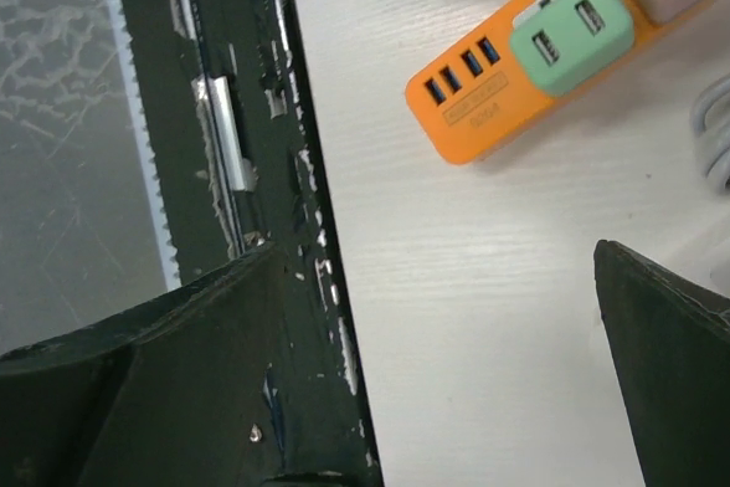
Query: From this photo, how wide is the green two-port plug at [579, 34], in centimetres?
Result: 3.9 centimetres
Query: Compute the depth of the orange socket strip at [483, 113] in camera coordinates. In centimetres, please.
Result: 24.5 centimetres
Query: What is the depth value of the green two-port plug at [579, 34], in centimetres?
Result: 18.6 centimetres
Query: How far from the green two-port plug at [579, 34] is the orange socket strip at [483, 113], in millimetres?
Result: 69 millimetres
